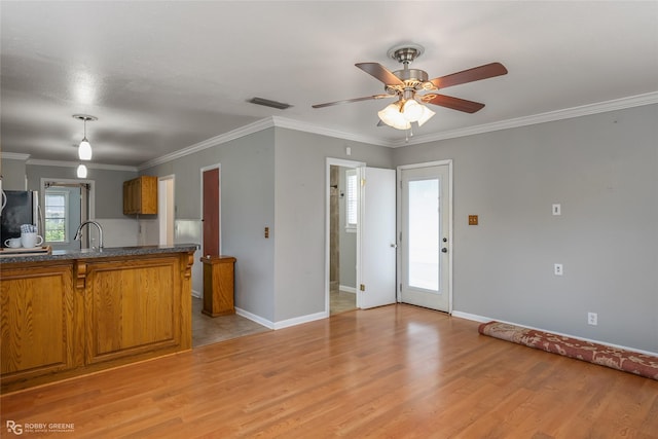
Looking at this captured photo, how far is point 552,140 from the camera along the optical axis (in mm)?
4152

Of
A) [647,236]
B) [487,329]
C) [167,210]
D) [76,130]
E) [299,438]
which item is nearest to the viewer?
[299,438]

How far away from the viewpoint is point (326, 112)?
419 cm

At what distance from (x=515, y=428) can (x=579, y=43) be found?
8.22 ft

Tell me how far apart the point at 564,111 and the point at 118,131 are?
540 cm

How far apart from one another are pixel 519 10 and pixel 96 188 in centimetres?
854

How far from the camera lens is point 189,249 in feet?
12.0

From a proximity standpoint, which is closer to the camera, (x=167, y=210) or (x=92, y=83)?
(x=92, y=83)

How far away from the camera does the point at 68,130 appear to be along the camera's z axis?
4.98 meters

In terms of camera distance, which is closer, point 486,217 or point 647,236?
point 647,236

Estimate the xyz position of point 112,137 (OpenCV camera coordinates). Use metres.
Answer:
(-3.11, -1.18, 5.49)

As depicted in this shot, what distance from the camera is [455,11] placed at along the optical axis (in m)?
2.11

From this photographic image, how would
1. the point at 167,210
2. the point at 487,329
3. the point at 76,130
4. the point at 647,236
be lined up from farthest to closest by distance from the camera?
the point at 167,210, the point at 76,130, the point at 487,329, the point at 647,236

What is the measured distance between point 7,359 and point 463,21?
12.7 feet

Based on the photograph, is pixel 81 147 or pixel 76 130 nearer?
pixel 81 147

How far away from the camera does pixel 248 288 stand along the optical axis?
491 centimetres

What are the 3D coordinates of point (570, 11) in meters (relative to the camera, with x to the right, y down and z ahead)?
(1.33, -1.15, 2.11)

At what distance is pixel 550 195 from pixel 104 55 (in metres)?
4.35

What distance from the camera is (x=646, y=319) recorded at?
11.6 ft

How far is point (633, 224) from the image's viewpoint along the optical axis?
3625mm

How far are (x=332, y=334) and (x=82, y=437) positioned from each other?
2496mm

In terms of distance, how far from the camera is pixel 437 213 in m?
5.26

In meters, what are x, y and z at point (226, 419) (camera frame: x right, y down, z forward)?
(-0.67, 1.31, 2.49)
